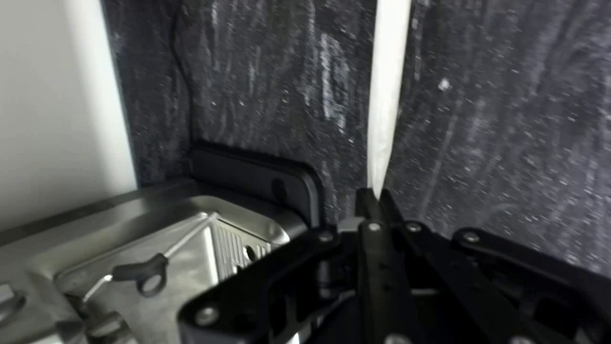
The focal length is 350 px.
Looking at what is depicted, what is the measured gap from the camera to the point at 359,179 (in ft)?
1.244

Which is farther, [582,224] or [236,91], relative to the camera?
[236,91]

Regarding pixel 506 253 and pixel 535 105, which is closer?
pixel 506 253

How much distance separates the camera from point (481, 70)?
27.2 cm

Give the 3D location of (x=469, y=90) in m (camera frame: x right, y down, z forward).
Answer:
(0.129, -0.066, 0.281)

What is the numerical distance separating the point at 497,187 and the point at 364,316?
0.828 ft

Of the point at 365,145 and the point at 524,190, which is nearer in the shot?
the point at 524,190

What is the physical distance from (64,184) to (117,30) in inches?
9.35

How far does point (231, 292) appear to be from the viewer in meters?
0.093

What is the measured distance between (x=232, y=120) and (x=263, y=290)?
0.437 m

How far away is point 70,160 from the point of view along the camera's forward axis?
0.507 meters

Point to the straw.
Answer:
[385, 80]

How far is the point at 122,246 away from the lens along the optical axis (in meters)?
0.412

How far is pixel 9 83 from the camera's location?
45.1 centimetres

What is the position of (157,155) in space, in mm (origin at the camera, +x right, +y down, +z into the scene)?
(-245, -30, 570)

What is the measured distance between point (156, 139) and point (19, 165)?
0.579 ft

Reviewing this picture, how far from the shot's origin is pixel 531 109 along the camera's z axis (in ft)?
0.839

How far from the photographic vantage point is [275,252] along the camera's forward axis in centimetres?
11.2
